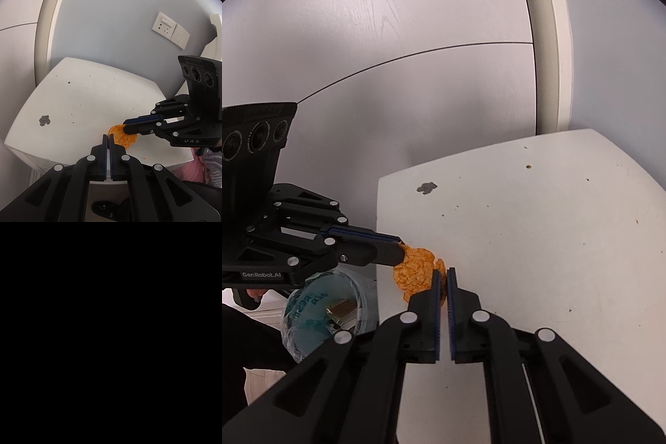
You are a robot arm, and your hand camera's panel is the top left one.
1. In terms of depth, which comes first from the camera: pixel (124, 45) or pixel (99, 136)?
pixel (99, 136)
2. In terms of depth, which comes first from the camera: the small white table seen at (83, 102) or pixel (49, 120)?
pixel (49, 120)
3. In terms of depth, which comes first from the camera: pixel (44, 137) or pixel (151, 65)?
pixel (44, 137)
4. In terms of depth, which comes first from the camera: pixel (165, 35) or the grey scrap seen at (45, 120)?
grey scrap seen at (45, 120)
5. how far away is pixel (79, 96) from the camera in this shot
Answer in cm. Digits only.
19.6
